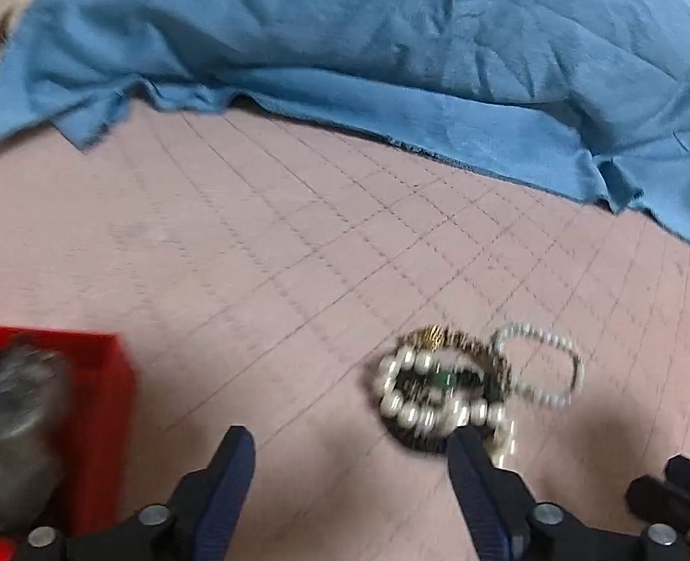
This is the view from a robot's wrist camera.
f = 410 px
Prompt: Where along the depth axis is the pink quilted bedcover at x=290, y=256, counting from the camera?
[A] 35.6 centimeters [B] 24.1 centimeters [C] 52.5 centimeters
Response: [B]

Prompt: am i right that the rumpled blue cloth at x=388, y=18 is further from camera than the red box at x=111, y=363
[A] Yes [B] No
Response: [A]

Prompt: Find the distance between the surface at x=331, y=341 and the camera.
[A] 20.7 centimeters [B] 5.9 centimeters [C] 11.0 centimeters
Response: [A]

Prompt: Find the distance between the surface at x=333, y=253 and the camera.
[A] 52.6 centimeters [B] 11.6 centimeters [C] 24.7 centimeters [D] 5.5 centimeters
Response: [C]

